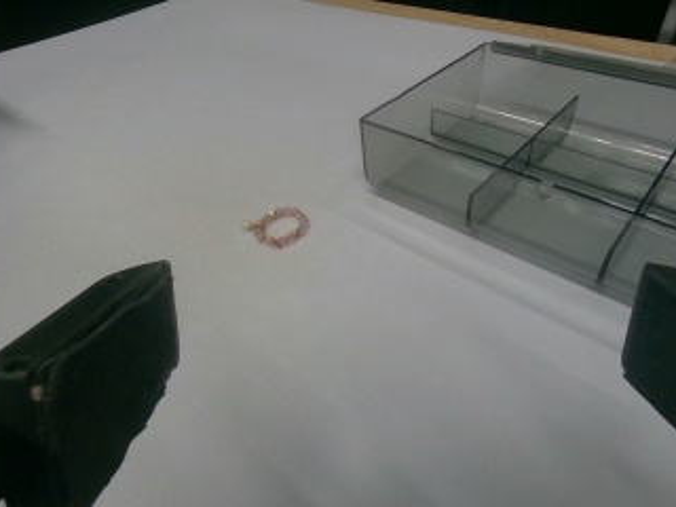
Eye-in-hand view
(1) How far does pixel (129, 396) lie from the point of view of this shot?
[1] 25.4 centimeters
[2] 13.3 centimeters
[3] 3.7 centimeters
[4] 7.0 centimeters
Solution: 4
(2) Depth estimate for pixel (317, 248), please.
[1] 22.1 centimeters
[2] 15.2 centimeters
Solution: 1
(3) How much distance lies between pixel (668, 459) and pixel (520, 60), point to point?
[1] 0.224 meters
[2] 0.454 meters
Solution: 1
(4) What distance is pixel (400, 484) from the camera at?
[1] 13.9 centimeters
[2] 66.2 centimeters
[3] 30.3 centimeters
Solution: 1
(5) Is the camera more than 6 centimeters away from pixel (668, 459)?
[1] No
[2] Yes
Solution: 2
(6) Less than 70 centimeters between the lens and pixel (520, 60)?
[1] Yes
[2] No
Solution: 1
